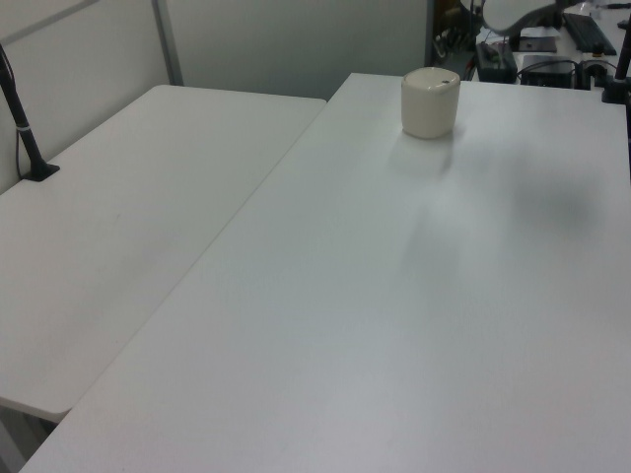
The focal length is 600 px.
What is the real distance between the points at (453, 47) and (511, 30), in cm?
25.3
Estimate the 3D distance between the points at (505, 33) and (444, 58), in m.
0.285
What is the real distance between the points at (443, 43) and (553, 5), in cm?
31.0
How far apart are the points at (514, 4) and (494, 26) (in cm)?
5.4
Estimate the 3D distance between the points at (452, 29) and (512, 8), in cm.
23.4
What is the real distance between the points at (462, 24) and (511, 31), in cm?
18.9
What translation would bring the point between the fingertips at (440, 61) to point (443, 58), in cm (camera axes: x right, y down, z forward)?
0.2, 0.0, -2.4
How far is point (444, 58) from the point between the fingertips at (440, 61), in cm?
2.7
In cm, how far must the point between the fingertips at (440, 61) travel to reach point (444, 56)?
3.0
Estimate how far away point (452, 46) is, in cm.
133.3
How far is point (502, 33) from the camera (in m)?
1.109
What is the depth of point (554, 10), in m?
1.028
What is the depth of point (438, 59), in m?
1.390
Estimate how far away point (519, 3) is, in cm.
105.3
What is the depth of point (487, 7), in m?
1.093
